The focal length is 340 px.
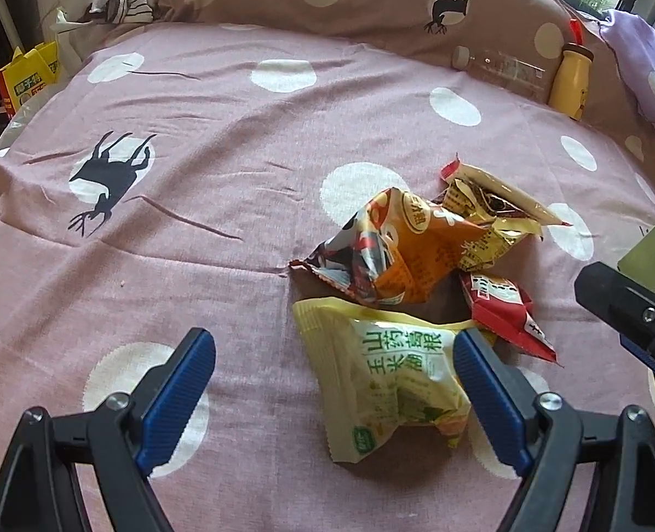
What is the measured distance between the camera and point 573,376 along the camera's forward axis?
0.18 m

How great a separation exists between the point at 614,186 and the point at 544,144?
0.438ft

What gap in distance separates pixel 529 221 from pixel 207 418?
0.22 m

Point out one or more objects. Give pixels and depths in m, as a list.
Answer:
- yellow-green bag (392,377): 0.128 m
- pink spotted bed (206,169): 0.219 m

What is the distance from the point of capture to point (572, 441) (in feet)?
0.18

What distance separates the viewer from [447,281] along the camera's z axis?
205mm

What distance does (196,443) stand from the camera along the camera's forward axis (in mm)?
135

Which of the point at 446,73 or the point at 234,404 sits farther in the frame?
the point at 446,73

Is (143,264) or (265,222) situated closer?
(143,264)

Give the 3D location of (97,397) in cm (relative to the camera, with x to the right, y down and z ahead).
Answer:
(-11.7, 6.8, 13.2)

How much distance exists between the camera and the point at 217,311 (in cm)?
17.3

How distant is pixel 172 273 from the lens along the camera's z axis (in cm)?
17.8

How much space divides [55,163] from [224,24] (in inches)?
12.79

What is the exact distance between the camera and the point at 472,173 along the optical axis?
0.649 feet

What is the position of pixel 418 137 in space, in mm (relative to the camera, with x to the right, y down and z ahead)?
(84, -118, 286)

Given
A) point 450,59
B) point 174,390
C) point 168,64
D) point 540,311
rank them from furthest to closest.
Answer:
point 450,59 > point 168,64 > point 540,311 > point 174,390

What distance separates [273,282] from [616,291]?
0.551 feet

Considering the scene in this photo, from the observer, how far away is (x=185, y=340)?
102 millimetres
